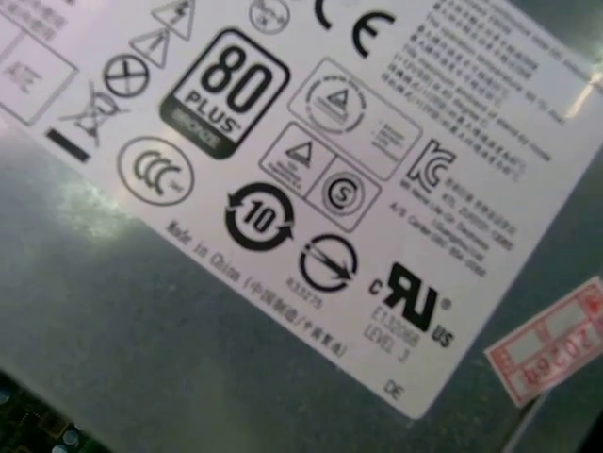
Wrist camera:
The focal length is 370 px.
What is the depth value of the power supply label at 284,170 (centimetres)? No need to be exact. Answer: 4 cm
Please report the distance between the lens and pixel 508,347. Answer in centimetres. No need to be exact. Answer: 4 cm
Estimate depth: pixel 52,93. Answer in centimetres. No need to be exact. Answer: 4 cm
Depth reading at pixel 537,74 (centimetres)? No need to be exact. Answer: 4 cm
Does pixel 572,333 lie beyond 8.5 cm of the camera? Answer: no
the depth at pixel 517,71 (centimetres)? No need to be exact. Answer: 4 cm
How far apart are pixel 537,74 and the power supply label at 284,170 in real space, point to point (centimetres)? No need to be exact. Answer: 3 cm
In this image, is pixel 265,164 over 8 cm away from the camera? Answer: no
